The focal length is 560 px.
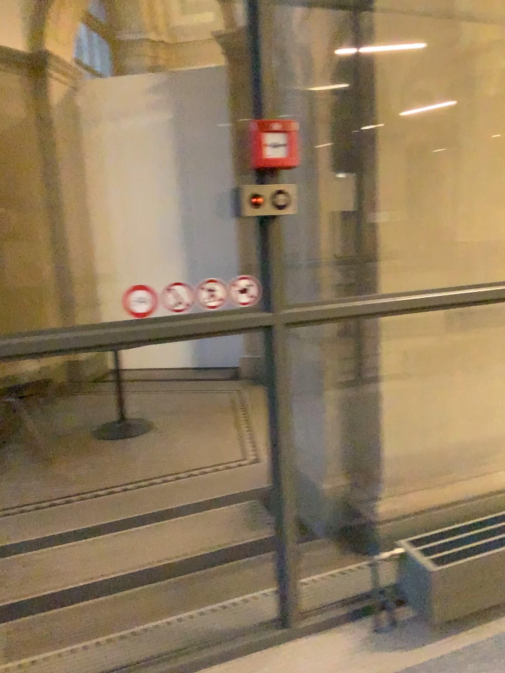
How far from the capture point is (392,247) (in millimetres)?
2430

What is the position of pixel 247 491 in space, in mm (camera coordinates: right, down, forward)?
(-14, 550, 1886)

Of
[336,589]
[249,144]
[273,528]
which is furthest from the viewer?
[336,589]

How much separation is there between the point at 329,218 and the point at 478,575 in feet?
4.96

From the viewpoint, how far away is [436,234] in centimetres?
249

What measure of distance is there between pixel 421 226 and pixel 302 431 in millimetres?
1038

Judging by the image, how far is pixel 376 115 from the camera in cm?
229

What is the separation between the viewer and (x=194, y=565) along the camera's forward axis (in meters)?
2.19

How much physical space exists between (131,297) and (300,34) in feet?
4.93

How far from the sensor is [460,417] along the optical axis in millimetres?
2676

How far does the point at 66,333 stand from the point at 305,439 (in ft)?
3.57

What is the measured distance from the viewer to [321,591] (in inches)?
82.1

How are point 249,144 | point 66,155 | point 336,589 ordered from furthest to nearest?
point 336,589, point 249,144, point 66,155

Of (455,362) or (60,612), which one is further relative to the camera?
(455,362)

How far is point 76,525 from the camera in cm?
234

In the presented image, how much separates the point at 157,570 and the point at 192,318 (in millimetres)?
1180

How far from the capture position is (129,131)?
62.8 inches

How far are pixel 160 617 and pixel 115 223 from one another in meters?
1.47

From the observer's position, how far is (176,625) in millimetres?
2037

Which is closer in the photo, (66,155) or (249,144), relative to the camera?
(66,155)

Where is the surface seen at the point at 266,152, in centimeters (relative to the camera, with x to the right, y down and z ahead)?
(4, -53, 168)

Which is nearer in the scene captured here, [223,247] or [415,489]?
[223,247]

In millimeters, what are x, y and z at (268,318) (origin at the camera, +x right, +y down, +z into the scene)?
(55, -36, 1810)
